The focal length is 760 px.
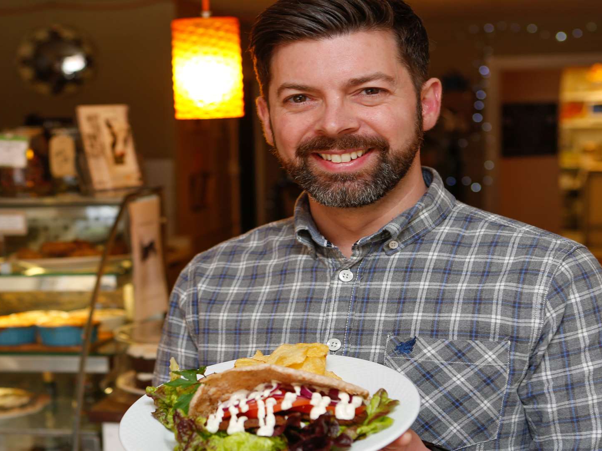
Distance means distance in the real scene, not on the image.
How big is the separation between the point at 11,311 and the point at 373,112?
1.87 meters

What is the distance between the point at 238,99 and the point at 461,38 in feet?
16.0

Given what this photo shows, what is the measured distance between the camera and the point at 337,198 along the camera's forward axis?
53.4 inches

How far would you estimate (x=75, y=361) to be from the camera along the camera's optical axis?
7.89 feet

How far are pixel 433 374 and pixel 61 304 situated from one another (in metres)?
1.72

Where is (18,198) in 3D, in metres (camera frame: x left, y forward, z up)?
(0.97, 2.59, 0.09)

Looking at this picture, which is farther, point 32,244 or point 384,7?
point 32,244

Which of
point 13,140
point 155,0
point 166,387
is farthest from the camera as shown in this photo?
point 155,0

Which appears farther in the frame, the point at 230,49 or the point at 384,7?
the point at 230,49

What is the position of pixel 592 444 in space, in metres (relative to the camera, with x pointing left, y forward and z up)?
(-0.46, 1.23, -0.35)

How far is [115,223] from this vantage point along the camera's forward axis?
2.30 metres

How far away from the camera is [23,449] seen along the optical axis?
8.02 feet

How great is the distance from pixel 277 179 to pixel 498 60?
8.20 feet

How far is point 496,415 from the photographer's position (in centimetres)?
128

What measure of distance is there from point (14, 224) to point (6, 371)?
0.51 m

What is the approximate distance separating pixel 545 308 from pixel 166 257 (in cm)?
175

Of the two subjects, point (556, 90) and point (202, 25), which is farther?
point (556, 90)

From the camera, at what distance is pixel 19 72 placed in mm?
5650

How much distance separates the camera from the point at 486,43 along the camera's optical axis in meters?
7.12

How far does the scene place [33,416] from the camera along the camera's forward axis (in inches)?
96.8

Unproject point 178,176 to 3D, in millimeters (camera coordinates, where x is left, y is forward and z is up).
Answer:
(935, 5778, 378)

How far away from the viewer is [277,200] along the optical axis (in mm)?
7551

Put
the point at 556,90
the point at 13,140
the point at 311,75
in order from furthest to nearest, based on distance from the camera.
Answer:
the point at 556,90, the point at 13,140, the point at 311,75
